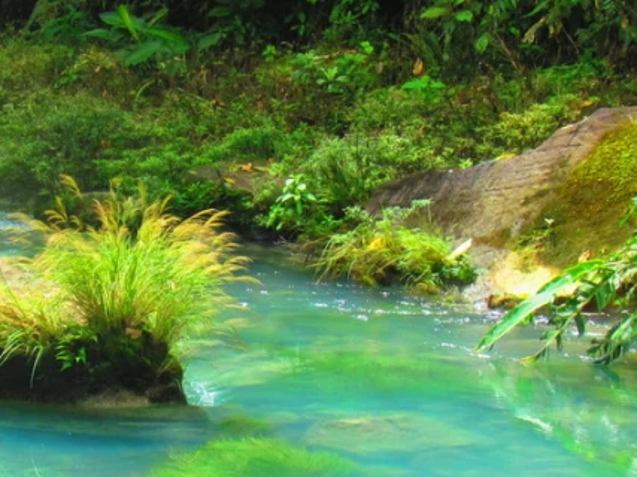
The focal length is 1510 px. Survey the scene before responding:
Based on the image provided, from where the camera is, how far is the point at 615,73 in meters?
11.7

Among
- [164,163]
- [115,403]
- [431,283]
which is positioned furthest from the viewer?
[164,163]

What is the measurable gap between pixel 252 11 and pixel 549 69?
359 centimetres

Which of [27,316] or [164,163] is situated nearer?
[27,316]

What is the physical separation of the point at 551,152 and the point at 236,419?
435cm

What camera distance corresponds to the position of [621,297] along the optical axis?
7171mm

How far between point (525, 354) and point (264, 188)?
3.50 metres

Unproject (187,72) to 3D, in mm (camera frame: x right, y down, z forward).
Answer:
(-1162, -1458, 13382)

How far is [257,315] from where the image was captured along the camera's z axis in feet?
27.9

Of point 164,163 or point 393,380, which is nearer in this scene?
point 393,380

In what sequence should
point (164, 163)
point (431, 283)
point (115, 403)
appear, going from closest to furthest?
1. point (115, 403)
2. point (431, 283)
3. point (164, 163)

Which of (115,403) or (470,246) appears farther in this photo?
(470,246)

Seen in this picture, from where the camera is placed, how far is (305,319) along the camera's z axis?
839cm

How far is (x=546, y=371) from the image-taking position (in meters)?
7.25

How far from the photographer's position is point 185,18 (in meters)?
15.0

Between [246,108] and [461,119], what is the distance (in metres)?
1.96

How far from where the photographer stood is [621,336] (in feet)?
23.0

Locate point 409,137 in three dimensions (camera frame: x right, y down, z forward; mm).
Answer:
(644, -714, 10935)

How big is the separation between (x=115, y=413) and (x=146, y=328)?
40cm

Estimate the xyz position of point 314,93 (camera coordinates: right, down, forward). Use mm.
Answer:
(-44, -1174, 12392)

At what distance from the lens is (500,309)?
29.1 feet

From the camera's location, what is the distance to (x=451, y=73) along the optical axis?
12.3 m

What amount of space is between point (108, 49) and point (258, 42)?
144 centimetres
